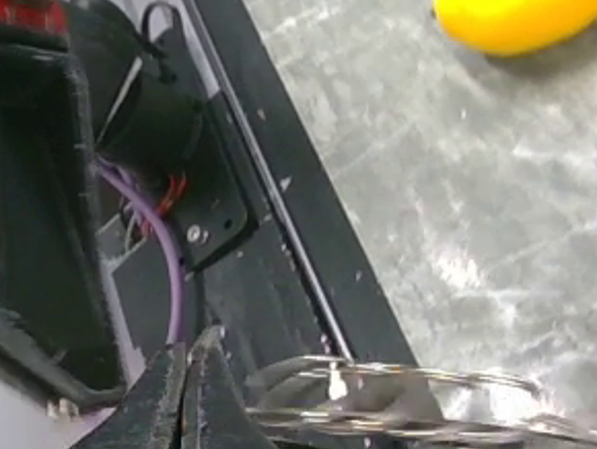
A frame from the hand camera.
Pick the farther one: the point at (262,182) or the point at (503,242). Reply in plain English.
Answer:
For the point at (262,182) versus the point at (503,242), the deeper object is the point at (262,182).
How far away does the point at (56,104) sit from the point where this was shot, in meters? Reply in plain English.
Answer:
The camera is separated from the point at (56,104) by 0.189m.
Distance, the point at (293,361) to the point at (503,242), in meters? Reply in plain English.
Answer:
The direct distance between the point at (293,361) and the point at (503,242) works out to 0.120m.
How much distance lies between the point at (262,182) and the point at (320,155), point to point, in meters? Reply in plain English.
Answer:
The point at (262,182) and the point at (320,155) are 0.045m apart.
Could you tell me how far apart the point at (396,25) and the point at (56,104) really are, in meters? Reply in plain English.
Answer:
Taking depth into account, the point at (396,25) and the point at (56,104) are 0.325m apart.
